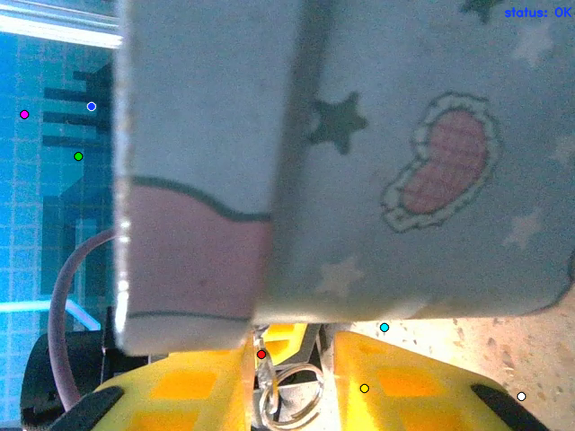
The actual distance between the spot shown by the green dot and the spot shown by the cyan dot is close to 26.8 inches.
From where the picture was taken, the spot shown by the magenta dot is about 24.2 inches away.
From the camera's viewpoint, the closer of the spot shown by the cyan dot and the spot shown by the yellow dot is the spot shown by the yellow dot.
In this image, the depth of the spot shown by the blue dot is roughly 25.6 inches.
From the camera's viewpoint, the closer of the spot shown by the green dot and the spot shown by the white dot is the spot shown by the white dot.
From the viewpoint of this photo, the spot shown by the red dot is 5.3 inches away.
